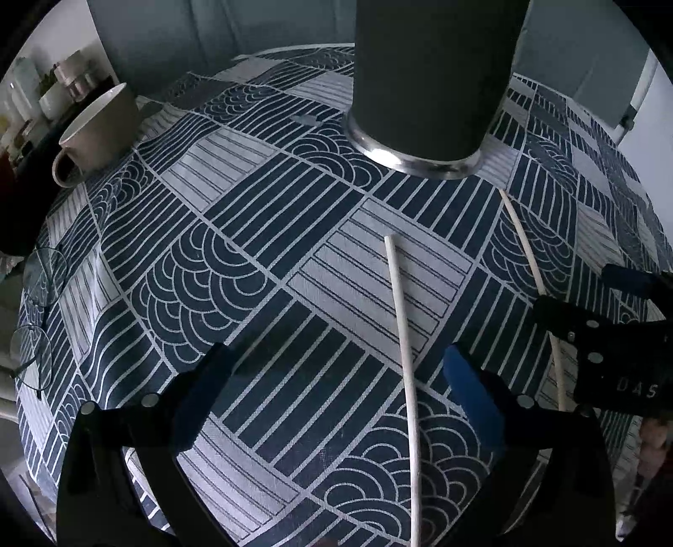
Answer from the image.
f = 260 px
The estimated depth of the patterned tablecloth seen at (235, 269) from the camera is 13 cm.
From where the picture was taken, the spot at (339, 90) is about 21 cm away.
The dark cylindrical holder seen at (433, 84) sits 10 cm from the camera.
Comparing the spot at (230, 425) and the spot at (226, 168), the smaller distance from the camera belongs to the spot at (230, 425).
How much farther the spot at (149, 134) is than the spot at (166, 170) from the camera: 3 cm.
Comparing the spot at (172, 241) and the spot at (268, 81), the smaller distance from the camera belongs to the spot at (172, 241).
